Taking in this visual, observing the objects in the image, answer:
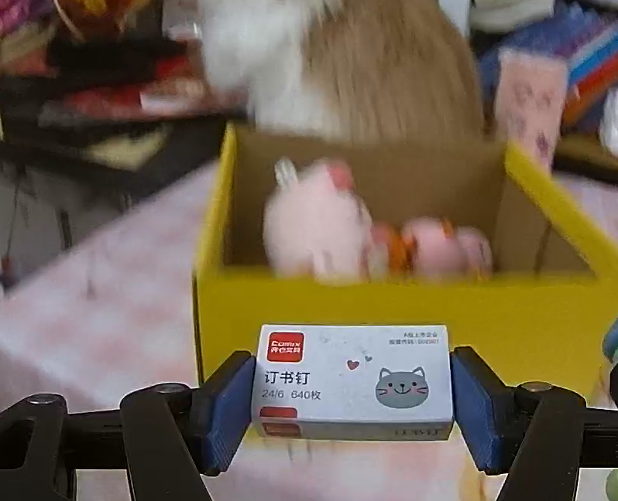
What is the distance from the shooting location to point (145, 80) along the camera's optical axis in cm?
78.0

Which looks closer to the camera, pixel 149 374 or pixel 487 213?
pixel 149 374

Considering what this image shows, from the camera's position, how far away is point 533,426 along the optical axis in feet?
0.28

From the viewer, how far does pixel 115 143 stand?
0.68 metres

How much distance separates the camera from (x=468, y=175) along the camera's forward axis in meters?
0.47

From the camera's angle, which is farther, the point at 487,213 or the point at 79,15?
the point at 79,15

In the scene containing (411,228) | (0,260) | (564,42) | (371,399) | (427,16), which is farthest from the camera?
(0,260)

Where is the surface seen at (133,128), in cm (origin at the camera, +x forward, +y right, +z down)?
(69.9, -22.4, -15.2)

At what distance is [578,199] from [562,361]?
43.0 cm

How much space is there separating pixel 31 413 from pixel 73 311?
1.164 ft

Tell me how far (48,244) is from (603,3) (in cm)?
125.9

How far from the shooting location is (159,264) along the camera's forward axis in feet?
1.58

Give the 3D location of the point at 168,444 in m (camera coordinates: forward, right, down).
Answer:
(0.083, -0.022, 0.030)

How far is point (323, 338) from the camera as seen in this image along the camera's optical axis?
0.14m

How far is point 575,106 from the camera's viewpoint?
752 millimetres

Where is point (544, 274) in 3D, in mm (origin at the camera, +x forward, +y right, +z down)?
(394, 169, 18)

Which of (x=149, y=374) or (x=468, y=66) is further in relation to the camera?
(x=468, y=66)

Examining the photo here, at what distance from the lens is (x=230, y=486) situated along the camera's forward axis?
0.32 metres

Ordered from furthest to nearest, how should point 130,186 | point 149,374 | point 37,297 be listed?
point 130,186
point 37,297
point 149,374

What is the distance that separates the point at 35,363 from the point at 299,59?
38.1 cm

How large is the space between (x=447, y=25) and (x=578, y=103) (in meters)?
0.29

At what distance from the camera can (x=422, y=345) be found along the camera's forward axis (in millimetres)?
135

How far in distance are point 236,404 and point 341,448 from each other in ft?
0.73
